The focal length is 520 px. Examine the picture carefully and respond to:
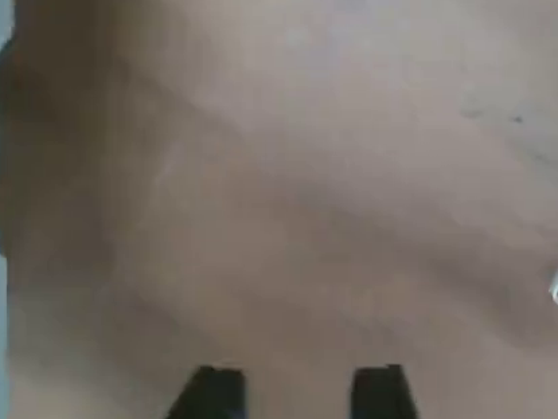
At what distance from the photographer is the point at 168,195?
43.5 centimetres

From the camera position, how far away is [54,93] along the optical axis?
437 mm

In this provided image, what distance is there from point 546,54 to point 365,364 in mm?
281

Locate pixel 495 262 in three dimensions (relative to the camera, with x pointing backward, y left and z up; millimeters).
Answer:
(-393, -170, -42)

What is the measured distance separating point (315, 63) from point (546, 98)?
173mm

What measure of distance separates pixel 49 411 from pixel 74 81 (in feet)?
0.989

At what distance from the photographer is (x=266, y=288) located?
434 mm

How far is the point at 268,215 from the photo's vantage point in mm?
422

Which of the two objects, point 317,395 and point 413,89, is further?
point 317,395

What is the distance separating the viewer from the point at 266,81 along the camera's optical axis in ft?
1.319

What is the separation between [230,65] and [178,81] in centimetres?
4.4

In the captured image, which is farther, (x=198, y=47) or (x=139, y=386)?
(x=139, y=386)

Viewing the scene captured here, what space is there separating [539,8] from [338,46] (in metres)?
0.146

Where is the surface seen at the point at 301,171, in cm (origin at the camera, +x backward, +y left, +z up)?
(-41.0, -1.9, 3.0)

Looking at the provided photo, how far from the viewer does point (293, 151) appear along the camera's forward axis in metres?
0.408

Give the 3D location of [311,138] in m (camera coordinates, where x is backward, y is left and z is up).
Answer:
(-0.404, -0.026, 0.054)

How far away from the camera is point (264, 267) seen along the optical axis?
1.414 feet

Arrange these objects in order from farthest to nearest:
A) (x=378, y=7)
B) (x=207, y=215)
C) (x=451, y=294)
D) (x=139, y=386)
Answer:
(x=139, y=386) → (x=207, y=215) → (x=451, y=294) → (x=378, y=7)

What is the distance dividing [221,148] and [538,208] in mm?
251

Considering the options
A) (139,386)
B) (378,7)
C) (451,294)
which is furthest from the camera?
(139,386)

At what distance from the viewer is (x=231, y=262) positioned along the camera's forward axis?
435 mm

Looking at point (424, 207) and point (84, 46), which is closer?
point (424, 207)

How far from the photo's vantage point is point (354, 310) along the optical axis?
42.3 cm
